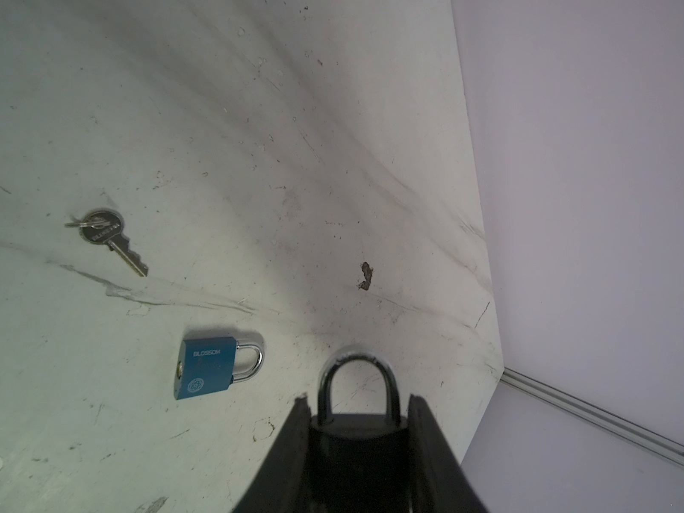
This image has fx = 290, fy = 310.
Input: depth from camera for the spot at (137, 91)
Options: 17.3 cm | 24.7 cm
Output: 17.3 cm
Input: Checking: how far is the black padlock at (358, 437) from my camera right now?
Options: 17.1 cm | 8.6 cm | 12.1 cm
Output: 8.6 cm
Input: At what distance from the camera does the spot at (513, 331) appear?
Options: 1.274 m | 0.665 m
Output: 0.665 m
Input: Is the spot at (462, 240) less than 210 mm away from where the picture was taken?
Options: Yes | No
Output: No
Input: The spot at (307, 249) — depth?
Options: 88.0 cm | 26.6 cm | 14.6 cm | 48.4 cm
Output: 26.6 cm
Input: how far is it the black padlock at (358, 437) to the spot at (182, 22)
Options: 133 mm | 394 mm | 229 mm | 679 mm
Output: 229 mm
